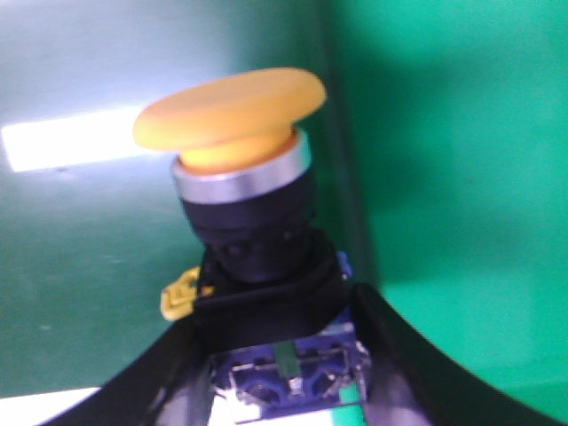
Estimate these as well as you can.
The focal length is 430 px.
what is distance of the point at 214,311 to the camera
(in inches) Around 3.8 inches.
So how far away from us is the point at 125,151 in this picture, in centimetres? Around 15.5 centimetres.
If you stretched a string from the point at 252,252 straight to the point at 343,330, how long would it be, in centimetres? Around 2.8 centimetres.
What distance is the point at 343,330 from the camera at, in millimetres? Around 102 millimetres.
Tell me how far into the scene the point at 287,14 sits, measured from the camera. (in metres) Around 0.145 metres.
